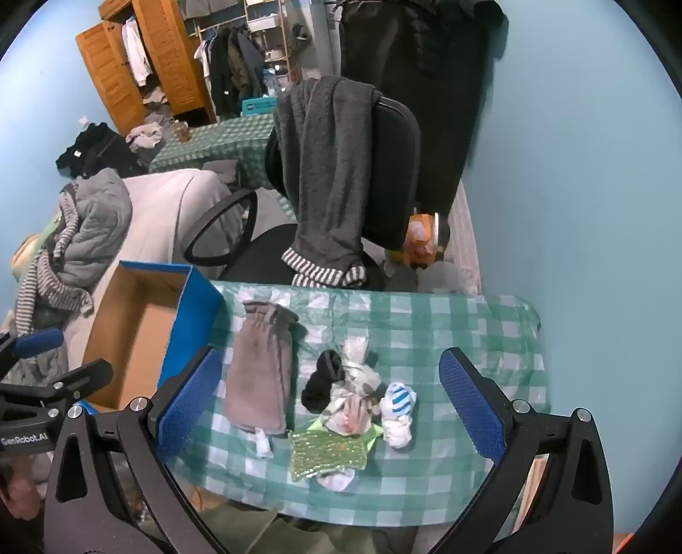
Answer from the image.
what is distance of pixel x=209, y=430 to the camera
Answer in centimeters. Answer in JSON. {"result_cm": 33.2}
Say how far pixel x=455, y=288 is from pixel x=288, y=128. Answer in centimeters. Answer in JSON. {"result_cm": 65.2}
How far is pixel x=288, y=128 from me, looking through this camera (centimeters)? Answer in JSON. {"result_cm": 55.9}
Let me know whether pixel x=490, y=164 is farther from the camera than 100 cm. Answer in JSON. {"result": false}
What's the distance from my viewpoint to pixel x=185, y=378 (centimeters)? Answer in JSON. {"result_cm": 8.1}
